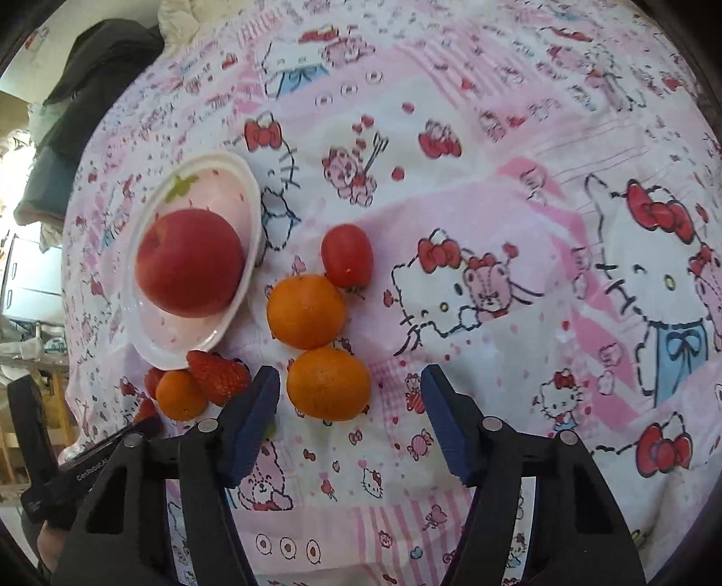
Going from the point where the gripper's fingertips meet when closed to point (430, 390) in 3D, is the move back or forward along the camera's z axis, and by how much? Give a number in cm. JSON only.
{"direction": "back", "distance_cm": 2.9}

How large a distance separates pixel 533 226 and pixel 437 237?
0.173 ft

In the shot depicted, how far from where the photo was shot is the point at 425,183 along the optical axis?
0.153 m

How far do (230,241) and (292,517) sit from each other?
7.58 inches

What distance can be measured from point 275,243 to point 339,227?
59mm

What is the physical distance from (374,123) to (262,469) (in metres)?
0.245

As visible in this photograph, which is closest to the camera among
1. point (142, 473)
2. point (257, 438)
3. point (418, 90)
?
point (142, 473)

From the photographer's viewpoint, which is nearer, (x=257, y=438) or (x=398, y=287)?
(x=257, y=438)

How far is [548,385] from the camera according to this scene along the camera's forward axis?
0.359ft

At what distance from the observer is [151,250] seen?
0.496 feet

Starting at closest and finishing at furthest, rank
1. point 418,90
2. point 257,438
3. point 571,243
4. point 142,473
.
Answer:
1. point 142,473
2. point 257,438
3. point 571,243
4. point 418,90

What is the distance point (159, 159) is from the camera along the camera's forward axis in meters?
0.260

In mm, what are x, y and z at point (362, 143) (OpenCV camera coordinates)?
(8, -106, 167)

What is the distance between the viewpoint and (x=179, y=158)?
240 mm

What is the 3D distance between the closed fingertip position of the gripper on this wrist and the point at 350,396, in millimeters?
11

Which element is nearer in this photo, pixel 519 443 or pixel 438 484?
pixel 519 443

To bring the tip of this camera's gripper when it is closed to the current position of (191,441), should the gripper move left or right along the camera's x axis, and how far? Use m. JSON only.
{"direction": "left", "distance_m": 0.047}

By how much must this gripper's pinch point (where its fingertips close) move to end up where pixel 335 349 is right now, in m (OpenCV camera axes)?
(-0.009, -0.011, 0.013)

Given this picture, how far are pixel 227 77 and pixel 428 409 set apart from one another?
0.413 meters

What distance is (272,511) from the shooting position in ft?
0.473

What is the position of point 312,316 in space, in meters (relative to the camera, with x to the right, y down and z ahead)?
(-0.019, 0.008, 0.141)

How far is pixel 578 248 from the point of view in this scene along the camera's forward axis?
0.342 feet

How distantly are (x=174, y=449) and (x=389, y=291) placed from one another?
0.124 metres

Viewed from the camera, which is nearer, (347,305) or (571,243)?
(571,243)

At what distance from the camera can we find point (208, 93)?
0.848 ft

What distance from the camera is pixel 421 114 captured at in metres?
0.152

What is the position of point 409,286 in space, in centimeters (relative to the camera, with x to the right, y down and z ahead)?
(3.1, -0.7, 14.3)
